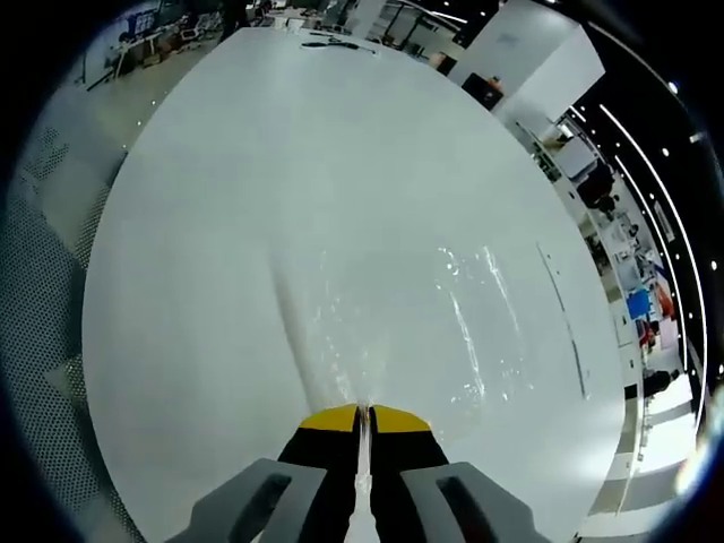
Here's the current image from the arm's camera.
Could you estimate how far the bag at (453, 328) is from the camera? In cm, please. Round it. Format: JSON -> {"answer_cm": 18}
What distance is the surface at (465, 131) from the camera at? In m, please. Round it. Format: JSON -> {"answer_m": 0.42}
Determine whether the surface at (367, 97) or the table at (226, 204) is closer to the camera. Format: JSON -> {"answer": "table at (226, 204)"}
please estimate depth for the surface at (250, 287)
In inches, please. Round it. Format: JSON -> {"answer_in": 5}
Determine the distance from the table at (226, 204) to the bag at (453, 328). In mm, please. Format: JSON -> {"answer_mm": 206}
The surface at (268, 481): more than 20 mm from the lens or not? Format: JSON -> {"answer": true}
